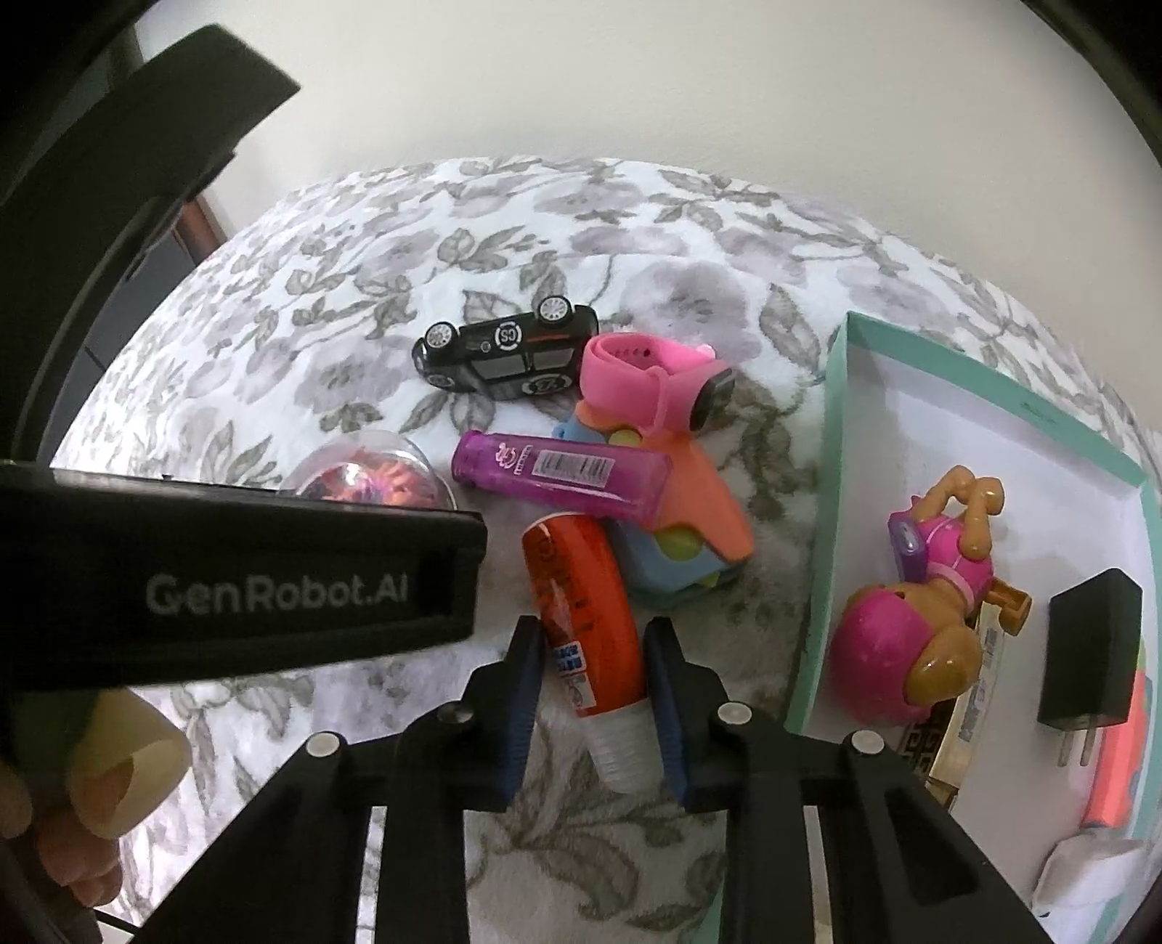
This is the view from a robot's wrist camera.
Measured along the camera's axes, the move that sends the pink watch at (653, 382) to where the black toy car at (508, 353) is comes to 4.7 cm left, 2.1 cm up and 3.3 cm forward.
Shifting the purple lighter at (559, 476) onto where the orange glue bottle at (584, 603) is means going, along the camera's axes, 0.7 cm right, 3.2 cm down and 1.6 cm back.
